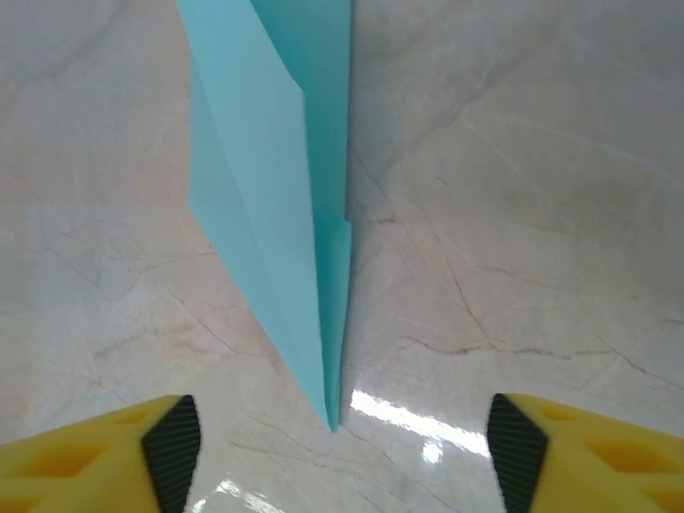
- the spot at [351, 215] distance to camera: 6.6 in
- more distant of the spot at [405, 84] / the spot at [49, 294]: the spot at [49, 294]
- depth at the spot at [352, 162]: 6.5 in
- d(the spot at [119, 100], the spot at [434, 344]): 8.7 in
